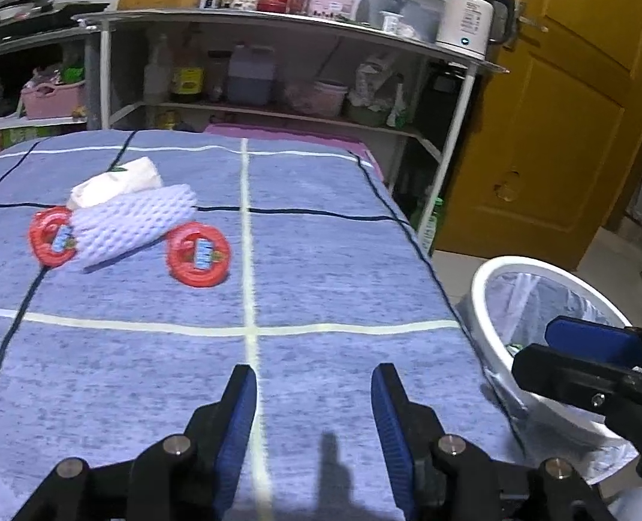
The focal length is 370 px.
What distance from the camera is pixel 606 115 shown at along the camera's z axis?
3.335ft

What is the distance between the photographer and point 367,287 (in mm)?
283

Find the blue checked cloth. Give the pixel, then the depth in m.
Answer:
[77,376], 0.171 m

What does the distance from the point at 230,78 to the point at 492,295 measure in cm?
107.6

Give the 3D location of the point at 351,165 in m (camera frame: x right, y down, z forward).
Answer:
(0.041, -0.129, 0.487)

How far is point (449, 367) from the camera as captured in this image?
231mm

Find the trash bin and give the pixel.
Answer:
(485, 286)

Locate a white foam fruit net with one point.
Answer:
(132, 223)

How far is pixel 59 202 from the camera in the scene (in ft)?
1.01

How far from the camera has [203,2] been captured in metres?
1.01

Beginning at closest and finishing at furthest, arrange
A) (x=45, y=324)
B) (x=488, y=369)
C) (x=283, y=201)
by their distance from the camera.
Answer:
(x=45, y=324), (x=488, y=369), (x=283, y=201)

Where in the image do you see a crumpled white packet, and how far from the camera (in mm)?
[115, 182], 288 mm

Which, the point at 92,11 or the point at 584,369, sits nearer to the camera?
the point at 584,369

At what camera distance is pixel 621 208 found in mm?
2119

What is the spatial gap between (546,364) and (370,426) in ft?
0.35

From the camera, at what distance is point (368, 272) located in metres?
0.30

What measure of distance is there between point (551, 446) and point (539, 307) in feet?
0.75

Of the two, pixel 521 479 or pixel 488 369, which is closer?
pixel 521 479

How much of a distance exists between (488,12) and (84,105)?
1.12 metres

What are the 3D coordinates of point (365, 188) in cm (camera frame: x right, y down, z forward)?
(5.5, -8.8, 44.2)

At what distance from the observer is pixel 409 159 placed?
4.431ft
